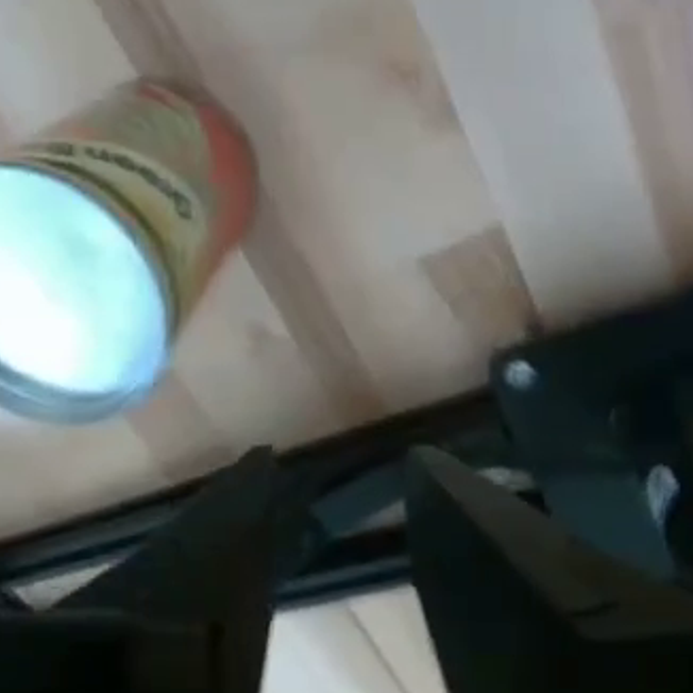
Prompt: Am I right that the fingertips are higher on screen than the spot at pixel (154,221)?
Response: no

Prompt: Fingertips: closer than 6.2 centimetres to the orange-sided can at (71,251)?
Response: no

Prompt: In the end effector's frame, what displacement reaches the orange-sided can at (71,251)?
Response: left by 5.6 centimetres; up by 2.5 centimetres; forward by 5.2 centimetres

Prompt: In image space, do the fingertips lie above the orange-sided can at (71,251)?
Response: no

